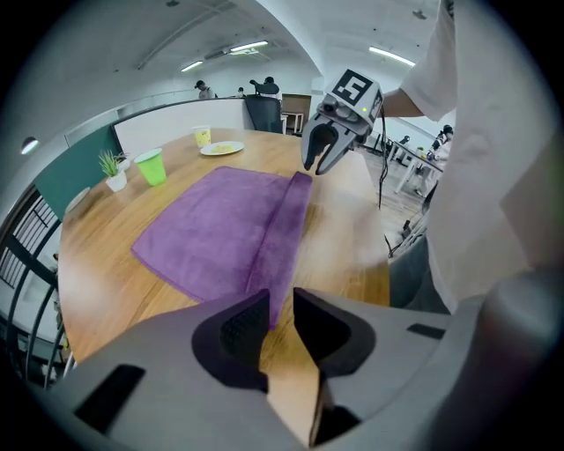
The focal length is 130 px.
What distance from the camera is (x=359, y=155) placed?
532 millimetres

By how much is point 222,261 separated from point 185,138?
32.46 inches

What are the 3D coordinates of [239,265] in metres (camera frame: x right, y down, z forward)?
(-0.049, 0.049, 0.152)

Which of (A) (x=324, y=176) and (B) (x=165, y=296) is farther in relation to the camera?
(A) (x=324, y=176)

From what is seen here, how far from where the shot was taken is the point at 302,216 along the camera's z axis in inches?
8.60

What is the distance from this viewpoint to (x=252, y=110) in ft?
3.33

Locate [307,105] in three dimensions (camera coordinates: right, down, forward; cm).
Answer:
(88.2, -393.3, 342.9)

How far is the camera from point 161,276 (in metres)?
0.13

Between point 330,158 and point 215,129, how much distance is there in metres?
0.86

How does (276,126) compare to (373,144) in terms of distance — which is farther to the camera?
(373,144)

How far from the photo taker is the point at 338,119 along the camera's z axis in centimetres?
18.9

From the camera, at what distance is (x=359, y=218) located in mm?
230

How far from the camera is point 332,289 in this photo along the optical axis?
0.14 m

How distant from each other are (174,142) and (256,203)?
749 mm

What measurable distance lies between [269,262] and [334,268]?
8.4 cm

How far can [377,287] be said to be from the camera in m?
0.14

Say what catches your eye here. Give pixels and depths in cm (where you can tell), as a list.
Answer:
- towel [224,233]: 18.1 cm
- small potted plant [109,167]

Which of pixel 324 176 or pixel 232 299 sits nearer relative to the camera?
pixel 232 299
